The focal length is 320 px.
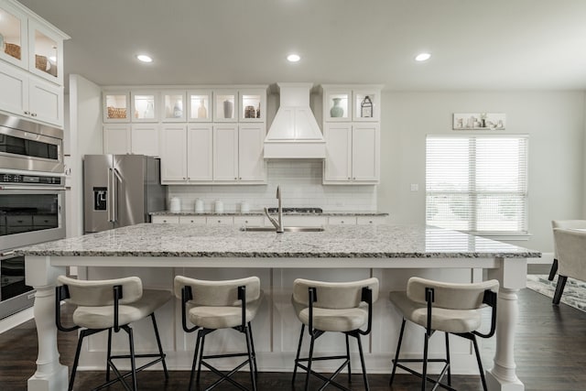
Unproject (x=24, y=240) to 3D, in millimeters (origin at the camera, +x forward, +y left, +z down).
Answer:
(2863, 2430, 406)

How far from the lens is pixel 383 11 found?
276 cm

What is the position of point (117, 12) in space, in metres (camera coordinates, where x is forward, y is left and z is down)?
(2.76, 1.53, -1.60)

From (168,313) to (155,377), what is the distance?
1.34 ft

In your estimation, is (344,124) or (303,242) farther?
(344,124)

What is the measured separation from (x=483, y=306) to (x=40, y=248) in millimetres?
2486

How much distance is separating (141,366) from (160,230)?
38.1 inches

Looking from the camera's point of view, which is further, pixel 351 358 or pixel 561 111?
pixel 561 111

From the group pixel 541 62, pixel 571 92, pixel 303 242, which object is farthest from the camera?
pixel 571 92

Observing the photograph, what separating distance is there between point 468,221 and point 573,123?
2.27 meters

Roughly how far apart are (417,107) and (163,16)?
389 centimetres

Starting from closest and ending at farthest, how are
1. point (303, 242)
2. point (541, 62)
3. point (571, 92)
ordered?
point (303, 242)
point (541, 62)
point (571, 92)

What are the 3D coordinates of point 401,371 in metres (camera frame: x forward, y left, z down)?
(2.13, -0.73, 1.18)

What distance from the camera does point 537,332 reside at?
8.99ft

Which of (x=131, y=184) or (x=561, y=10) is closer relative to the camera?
(x=561, y=10)

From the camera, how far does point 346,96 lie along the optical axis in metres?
4.73

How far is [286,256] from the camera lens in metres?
1.73

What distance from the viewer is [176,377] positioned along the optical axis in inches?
81.7

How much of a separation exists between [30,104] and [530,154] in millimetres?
6590

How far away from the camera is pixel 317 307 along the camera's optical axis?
1.65 m

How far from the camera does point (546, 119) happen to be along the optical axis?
5.06 meters

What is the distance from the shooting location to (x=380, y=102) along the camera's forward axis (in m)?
4.89

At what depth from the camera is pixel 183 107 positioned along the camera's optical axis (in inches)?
188
